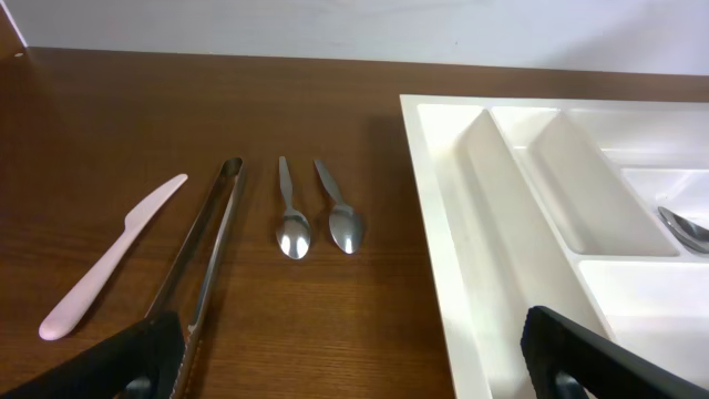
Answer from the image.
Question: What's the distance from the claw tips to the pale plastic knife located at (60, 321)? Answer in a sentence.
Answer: The pale plastic knife sits 246 millimeters from the gripper's fingertips.

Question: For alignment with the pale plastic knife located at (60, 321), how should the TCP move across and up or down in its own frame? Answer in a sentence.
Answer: The sideways and vertical offset from the gripper's axis to the pale plastic knife located at (60, 321) is 196 millimeters left and 104 millimeters down.

